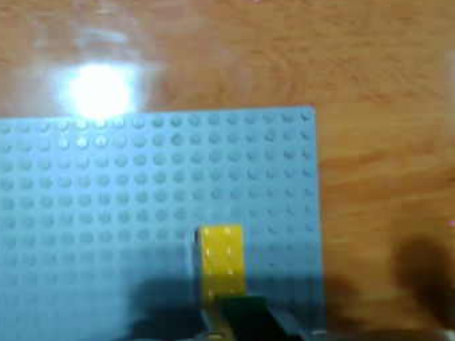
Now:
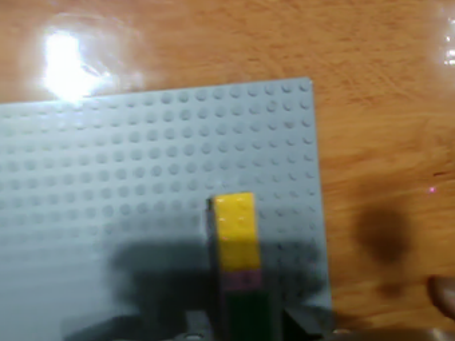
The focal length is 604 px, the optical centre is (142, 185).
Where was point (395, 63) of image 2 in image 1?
[408, 60]
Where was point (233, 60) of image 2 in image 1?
[234, 53]
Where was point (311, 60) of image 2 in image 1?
[317, 55]
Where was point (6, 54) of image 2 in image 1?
out of view
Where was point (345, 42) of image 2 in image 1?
[355, 36]
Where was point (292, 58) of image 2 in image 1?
[297, 52]
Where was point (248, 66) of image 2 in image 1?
[250, 59]
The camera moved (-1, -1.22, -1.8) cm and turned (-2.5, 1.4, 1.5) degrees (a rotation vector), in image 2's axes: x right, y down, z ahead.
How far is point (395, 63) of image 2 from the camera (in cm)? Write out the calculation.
Match in image 1: (408, 60)
Lens distortion: small
Corrected for the turn = (408, 60) rotated by (2.5, -1.4, -1.5) degrees = (389, 27)
Shift in y = 27 - 63 = -36 px
Pixels from centre = 27 - 185 = -158 px
Depth = (focal length * move down - pixels from centre * move ahead) / shift = (604 * (-1.22) - (-158) * (-1.8)) / (-36) = (-736.88 - 284.4) / (-36) = -1021.28 / (-36) = 28.4 cm
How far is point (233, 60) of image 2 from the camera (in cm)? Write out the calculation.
Match in image 1: (234, 53)
Lens distortion: small
Corrected for the turn = (234, 53) rotated by (2.5, -1.4, -1.5) degrees = (216, 23)
Shift in y = 23 - 60 = -37 px
Pixels from centre = 23 - 185 = -162 px
Depth = (focal length * move down - pixels from centre * move ahead) / shift = (604 * (-1.22) - (-162) * (-1.8)) / (-37) = (-736.88 - 291.6) / (-37) = -1028.48 / (-37) = 27.8 cm
